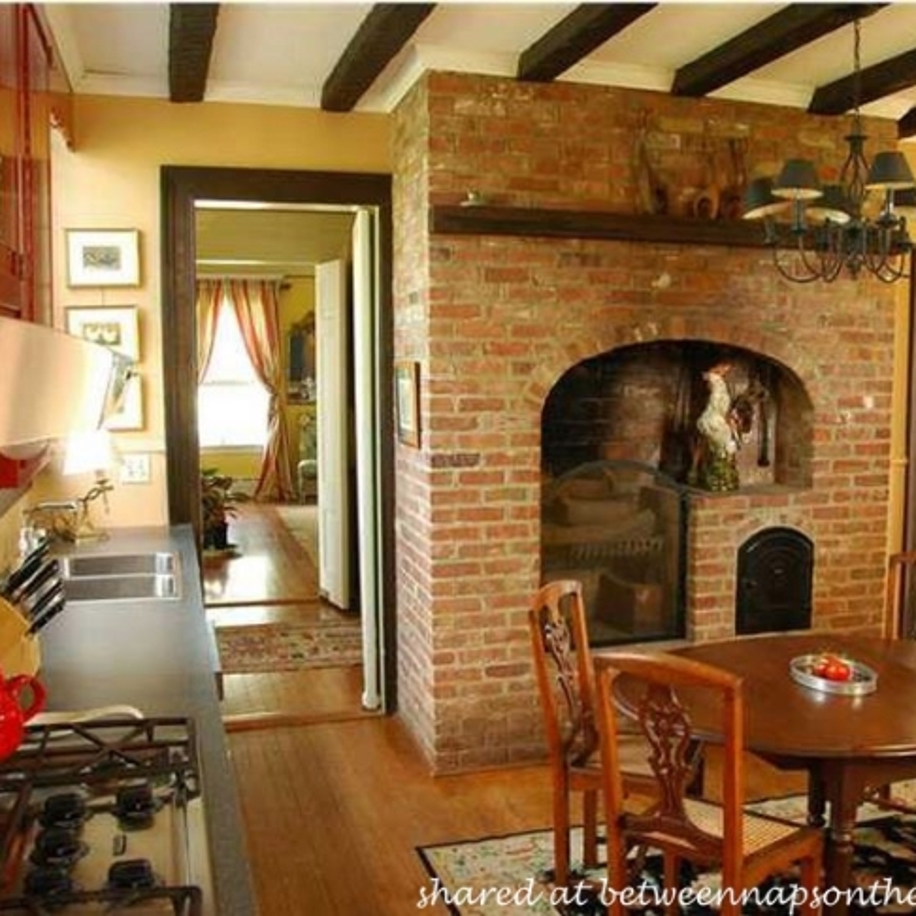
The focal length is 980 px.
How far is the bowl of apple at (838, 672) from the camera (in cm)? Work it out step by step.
Edges: (789, 669), (877, 679)
Real size ≈ 23.4 cm
Apparent size = √((877 - 789)² + (679 - 669)²) = 89 px
Depth = focal length · real size / apparent size = 980 · 23.4 / 89 = 257.7 cm
